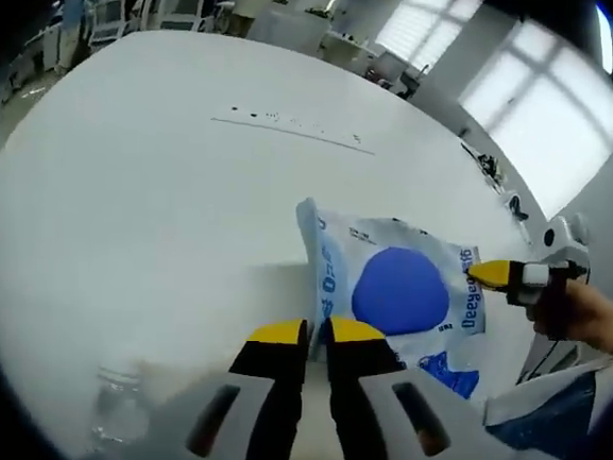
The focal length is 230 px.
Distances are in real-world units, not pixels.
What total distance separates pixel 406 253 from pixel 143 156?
28.4 centimetres

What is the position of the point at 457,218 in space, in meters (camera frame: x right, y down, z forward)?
(0.336, -0.022, 0.418)

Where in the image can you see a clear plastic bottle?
(118,409)

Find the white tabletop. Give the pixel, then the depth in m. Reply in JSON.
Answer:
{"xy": [160, 211], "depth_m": 0.176}

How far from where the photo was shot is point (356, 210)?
282mm

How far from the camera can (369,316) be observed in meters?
0.139

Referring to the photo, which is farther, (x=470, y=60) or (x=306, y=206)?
(x=470, y=60)

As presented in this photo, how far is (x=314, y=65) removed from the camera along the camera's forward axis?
0.612 meters

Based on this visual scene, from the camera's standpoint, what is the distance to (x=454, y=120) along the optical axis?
1415 mm

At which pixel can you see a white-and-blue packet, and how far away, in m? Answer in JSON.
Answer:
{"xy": [398, 291], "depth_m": 0.152}

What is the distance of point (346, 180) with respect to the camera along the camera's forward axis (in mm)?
309

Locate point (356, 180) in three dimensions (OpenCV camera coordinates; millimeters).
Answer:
(74, -74, 320)

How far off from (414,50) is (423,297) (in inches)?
147.99

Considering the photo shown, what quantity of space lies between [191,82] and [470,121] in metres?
2.643

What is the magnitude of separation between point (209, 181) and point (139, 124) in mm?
148

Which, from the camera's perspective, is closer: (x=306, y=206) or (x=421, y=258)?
(x=306, y=206)

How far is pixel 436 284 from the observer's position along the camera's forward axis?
0.166m

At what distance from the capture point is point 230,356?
0.465 ft

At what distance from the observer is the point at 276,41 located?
39.09 inches

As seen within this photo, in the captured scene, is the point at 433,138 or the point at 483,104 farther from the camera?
the point at 483,104
